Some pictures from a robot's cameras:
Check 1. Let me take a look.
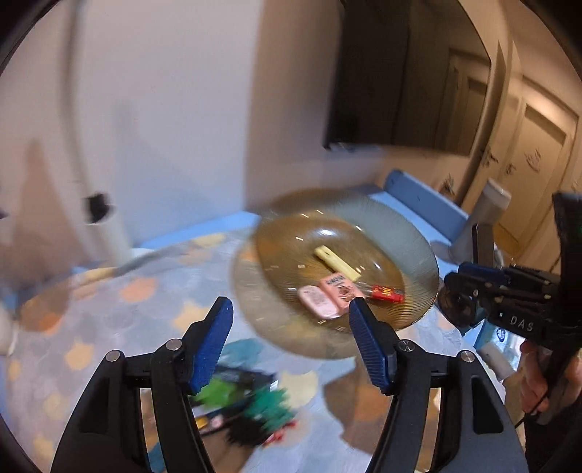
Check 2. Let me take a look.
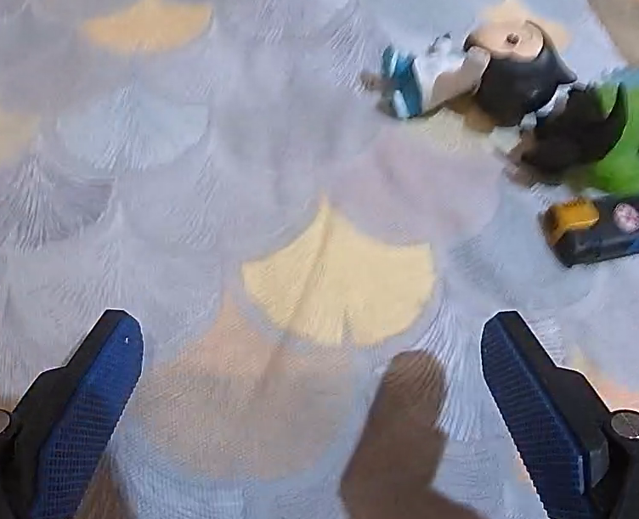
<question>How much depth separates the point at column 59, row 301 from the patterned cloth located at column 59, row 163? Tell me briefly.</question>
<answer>By about 2.5 centimetres.</answer>
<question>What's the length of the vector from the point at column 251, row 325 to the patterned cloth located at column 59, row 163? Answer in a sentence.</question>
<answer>I get 8.6 centimetres.</answer>
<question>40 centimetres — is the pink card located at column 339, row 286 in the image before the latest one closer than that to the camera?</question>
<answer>Yes.</answer>
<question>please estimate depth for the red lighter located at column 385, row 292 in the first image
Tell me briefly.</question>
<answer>29.2 centimetres.</answer>
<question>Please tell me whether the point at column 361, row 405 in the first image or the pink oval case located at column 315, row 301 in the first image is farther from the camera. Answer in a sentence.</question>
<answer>The pink oval case located at column 315, row 301 in the first image is further away.</answer>
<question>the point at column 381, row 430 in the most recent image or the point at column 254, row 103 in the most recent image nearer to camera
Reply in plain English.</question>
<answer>the point at column 381, row 430 in the most recent image</answer>
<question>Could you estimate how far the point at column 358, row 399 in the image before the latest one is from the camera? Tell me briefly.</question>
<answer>Depth: 19.6 centimetres.</answer>
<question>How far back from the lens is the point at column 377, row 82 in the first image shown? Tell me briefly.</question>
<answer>27.8 centimetres from the camera.</answer>
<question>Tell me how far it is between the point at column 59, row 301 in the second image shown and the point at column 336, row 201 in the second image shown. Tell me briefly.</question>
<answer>Close to 8.9 centimetres.</answer>
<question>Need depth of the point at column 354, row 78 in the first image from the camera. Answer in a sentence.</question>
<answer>It's roughly 25.7 centimetres from the lens.</answer>
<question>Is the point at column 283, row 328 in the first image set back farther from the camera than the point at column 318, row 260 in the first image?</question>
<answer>No.</answer>
